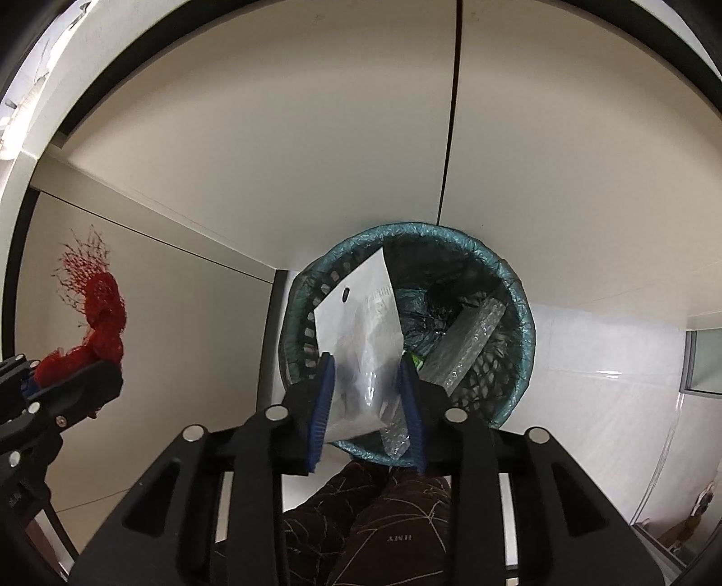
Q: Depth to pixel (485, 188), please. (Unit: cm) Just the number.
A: 19.2
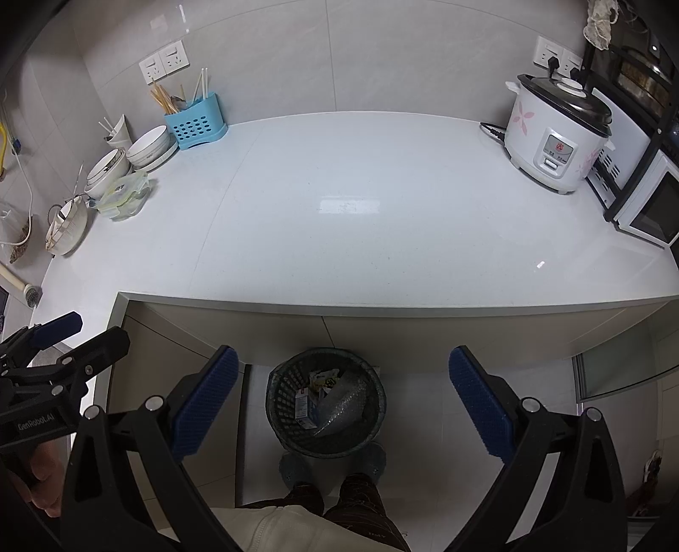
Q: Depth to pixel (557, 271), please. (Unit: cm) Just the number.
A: 34.3
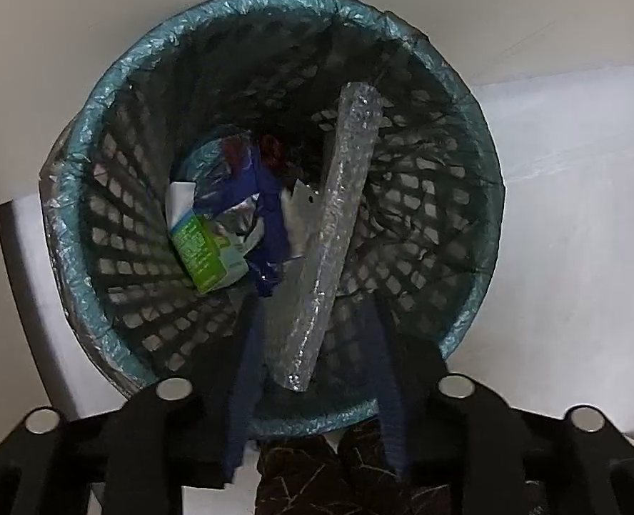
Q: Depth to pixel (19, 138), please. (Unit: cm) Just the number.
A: 33.2
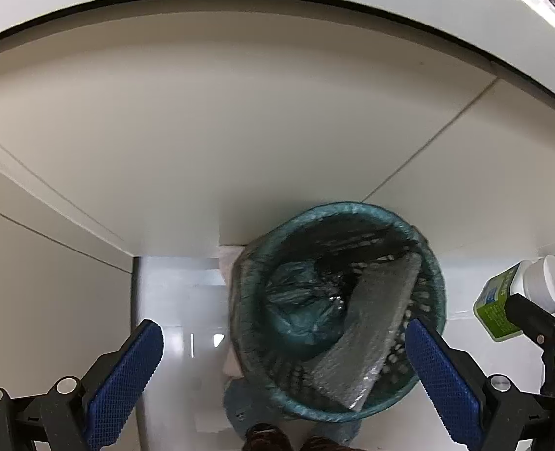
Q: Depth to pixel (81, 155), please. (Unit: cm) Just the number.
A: 23.1
